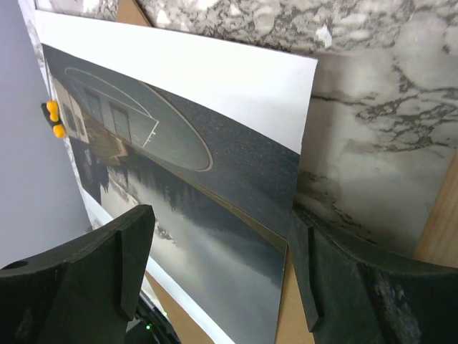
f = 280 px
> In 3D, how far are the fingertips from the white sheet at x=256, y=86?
66 millimetres
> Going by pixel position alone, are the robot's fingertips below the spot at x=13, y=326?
No
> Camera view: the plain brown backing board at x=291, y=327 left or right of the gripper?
Right
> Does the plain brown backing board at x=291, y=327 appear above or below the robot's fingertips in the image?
Below
